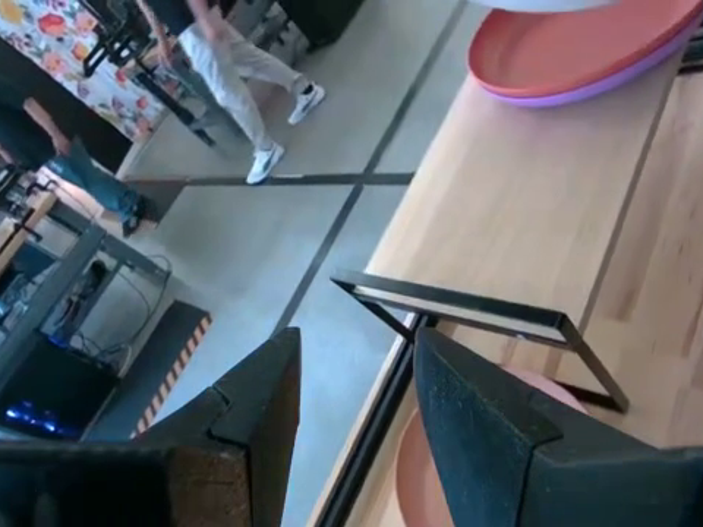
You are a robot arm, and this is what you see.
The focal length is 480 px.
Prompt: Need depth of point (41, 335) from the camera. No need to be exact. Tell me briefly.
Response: Approximately 2.5 metres.

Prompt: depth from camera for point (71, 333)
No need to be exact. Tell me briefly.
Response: Around 2.8 metres.

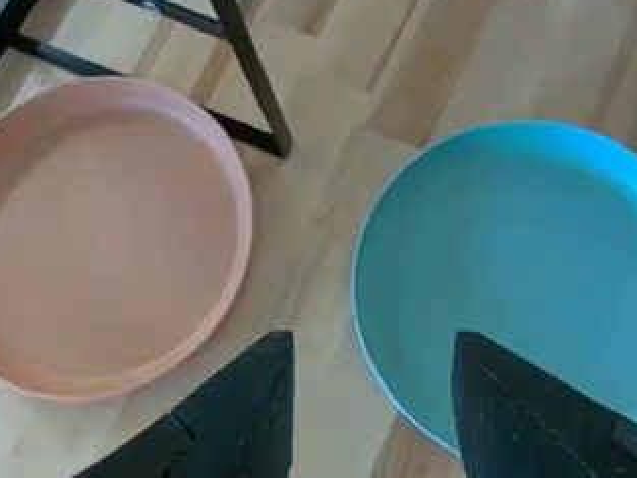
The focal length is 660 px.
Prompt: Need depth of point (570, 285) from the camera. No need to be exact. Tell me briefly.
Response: Approximately 0.4 metres.

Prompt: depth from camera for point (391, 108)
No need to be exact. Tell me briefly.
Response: Around 0.4 metres.

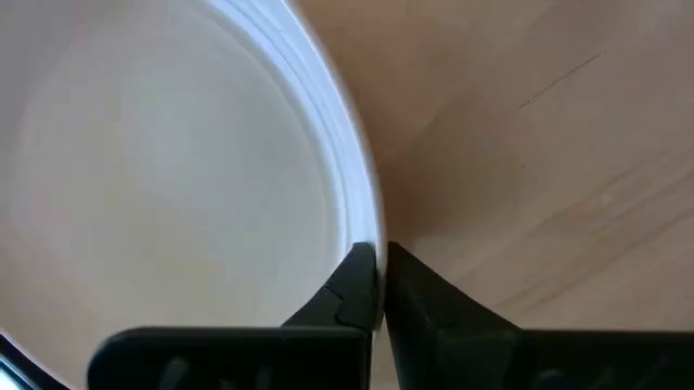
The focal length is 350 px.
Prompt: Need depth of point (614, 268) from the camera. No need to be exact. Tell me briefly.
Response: Approximately 0.1 metres.

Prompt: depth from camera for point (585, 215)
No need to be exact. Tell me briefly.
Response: Around 0.1 metres.

